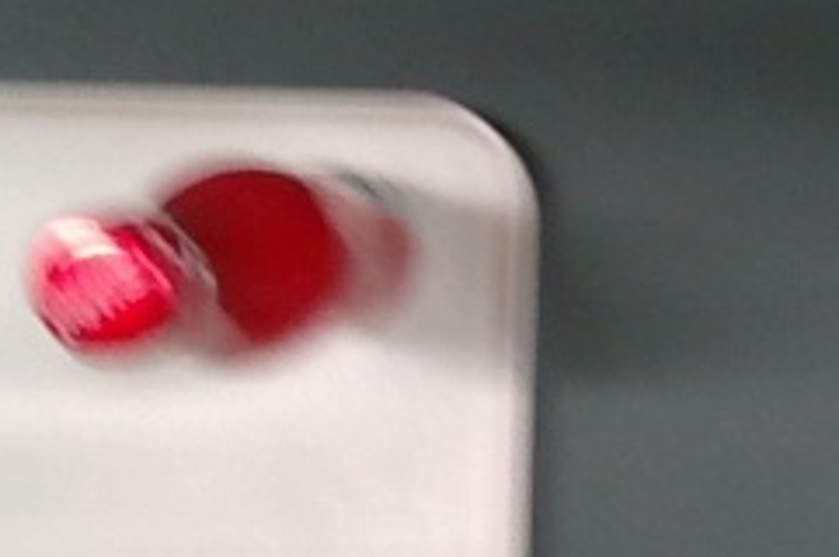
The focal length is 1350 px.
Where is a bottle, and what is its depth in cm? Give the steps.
Location: (252, 255)
Edges: (193, 179), (247, 348)
Apparent size = sqrt((247 - 193)^2 + (348 - 179)^2) = 177 px
True size ≈ 4.2 cm
Depth = focal length * true size / apparent size = 1350 * 4.2 / 177 = 32.0 cm
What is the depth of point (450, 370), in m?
0.443
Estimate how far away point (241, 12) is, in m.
0.441
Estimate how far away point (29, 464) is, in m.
0.446
